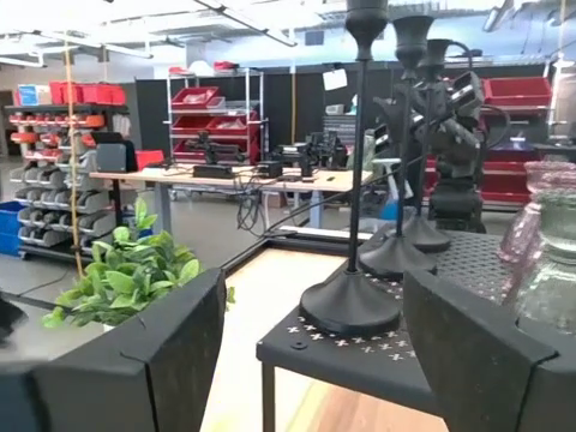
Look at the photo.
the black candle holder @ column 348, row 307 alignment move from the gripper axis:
1.2 inches right / 3.1 inches down.
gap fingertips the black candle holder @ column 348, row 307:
5.6 inches.
